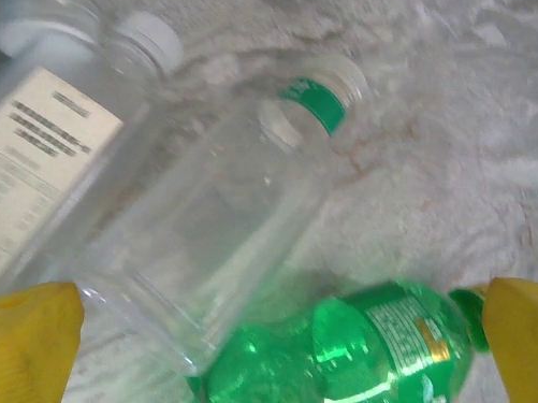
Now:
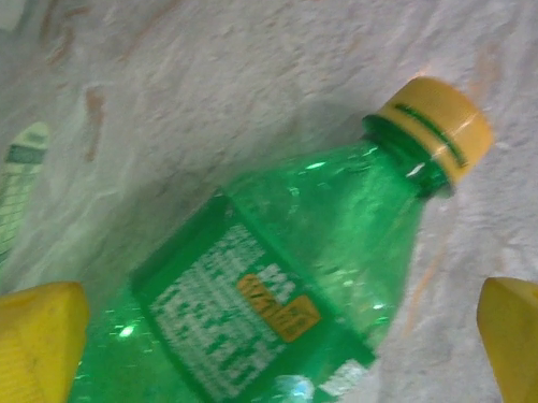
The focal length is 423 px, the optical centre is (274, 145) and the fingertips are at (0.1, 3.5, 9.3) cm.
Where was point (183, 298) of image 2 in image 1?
[386, 315]
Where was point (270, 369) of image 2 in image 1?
[423, 369]
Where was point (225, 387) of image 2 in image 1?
[403, 365]
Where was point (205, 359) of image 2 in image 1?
[396, 347]
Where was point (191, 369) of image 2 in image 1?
[389, 349]
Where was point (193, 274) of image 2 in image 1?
[390, 307]
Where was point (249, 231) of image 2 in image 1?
[418, 302]
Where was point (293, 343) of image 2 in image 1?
[435, 363]
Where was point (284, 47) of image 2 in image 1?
[399, 227]
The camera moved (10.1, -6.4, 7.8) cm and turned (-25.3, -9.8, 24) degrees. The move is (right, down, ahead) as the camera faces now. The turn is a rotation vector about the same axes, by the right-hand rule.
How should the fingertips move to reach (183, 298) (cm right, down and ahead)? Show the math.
In image 1: (386, 315)
Lens distortion: small
Without the rotation = (386, 315) rotated by (25.3, 9.8, -24) degrees = (482, 53)
Parallax in x = 482 - 183 = 299 px
Pixels from centre = 482 - 274 = 208 px
Depth = (focal length * move right - pixels from centre * move ahead) / parallax = (423 * 10.1 - 208 * 7.8) / 299 = (4272.3 - 1622.4) / 299 = 2649.9 / 299 = 8.9 cm
Right of the camera = (x - centre x) * depth / focal length = (183 - 274) * 8.9 / 423 = -1.9 cm
Down from the camera = (y - centre y) * depth / focal length = (298 - 145) * 8.9 / 423 = 3.2 cm
From the fingertips = (right, down, depth) - fingertips = (-1.9, 3.2, 8.9) - (0.1, 3.5, 9.3) = (-2.0, -0.3, -0.4) cm
Between the fingers? maybe
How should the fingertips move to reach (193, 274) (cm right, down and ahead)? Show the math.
In image 1: (390, 307)
Lens distortion: small
Without the rotation = (390, 307) rotated by (25.3, 9.8, -24) degrees = (484, 44)
Parallax in x = 484 - 193 = 291 px
Pixels from centre = 484 - 274 = 210 px
Depth = (focal length * move right - pixels from centre * move ahead) / parallax = (423 * 10.1 - 210 * 7.8) / 291 = (4272.3 - 1638) / 291 = 2634.3 / 291 = 9.1 cm
Right of the camera = (x - centre x) * depth / focal length = (193 - 274) * 9.1 / 423 = -1.7 cm
Down from the camera = (y - centre y) * depth / focal length = (274 - 145) * 9.1 / 423 = 2.8 cm
From the fingertips = (right, down, depth) - fingertips = (-1.7, 2.8, 9.1) - (0.1, 3.5, 9.3) = (-1.8, -0.7, -0.2) cm
Between the fingers? yes
